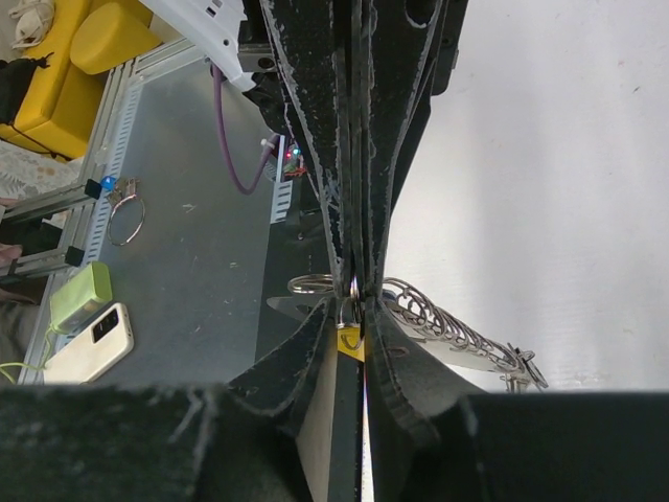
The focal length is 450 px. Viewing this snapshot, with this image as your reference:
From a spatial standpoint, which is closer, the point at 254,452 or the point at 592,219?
the point at 254,452

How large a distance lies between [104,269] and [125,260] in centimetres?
3.7

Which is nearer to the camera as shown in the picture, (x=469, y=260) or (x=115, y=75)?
(x=469, y=260)

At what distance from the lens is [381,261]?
0.13 metres

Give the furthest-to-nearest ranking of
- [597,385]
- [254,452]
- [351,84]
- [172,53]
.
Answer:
[172,53] > [597,385] > [351,84] > [254,452]

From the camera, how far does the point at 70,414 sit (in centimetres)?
3.3

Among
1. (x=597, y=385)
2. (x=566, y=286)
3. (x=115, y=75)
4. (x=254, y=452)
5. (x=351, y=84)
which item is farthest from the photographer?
(x=115, y=75)

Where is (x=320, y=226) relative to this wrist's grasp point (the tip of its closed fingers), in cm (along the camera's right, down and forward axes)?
(-2.1, -4.7, 37.6)

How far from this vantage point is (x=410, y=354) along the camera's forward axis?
0.09 m

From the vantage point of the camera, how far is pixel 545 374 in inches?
14.15

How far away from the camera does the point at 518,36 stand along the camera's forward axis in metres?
0.49

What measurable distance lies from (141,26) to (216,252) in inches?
79.38

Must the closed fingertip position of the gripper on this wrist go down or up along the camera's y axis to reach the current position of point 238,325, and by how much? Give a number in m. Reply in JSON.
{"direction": "down", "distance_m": 0.069}

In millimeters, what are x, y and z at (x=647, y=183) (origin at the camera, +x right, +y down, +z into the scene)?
(268, -58, 372)

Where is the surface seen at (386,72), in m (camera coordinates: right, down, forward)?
(0.013, -0.045, 0.114)

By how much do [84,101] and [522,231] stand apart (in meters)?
2.39

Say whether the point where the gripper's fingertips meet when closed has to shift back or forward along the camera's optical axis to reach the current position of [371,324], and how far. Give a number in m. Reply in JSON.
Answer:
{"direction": "back", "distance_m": 0.034}

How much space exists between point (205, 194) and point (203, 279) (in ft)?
0.44

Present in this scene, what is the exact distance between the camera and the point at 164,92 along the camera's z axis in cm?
80.8

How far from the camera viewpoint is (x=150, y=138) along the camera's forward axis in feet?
2.55

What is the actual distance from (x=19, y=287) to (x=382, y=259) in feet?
3.09

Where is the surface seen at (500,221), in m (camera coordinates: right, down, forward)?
(0.159, -0.028, 0.425)

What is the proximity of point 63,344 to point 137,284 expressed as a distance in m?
0.16

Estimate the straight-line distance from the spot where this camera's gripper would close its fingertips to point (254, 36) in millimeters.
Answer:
105

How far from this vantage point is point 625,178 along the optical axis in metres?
0.38

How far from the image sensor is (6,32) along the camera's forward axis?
92.73 inches
